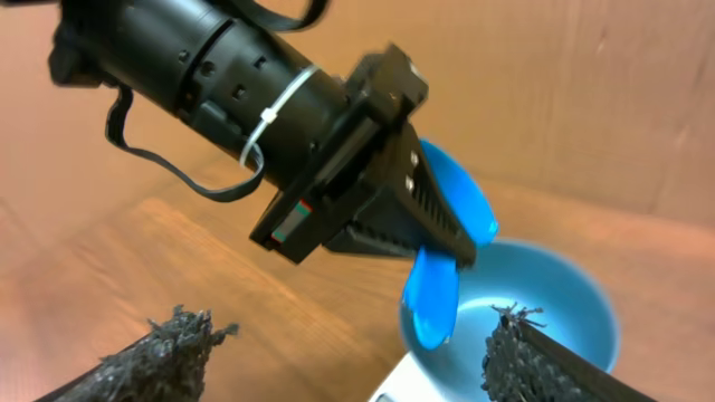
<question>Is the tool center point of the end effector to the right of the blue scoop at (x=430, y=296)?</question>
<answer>No</answer>
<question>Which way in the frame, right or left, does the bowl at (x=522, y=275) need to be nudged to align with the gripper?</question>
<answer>left</answer>
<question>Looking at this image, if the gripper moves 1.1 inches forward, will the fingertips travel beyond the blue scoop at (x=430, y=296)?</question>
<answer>No</answer>
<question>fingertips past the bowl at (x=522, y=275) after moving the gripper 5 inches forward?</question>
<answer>No</answer>
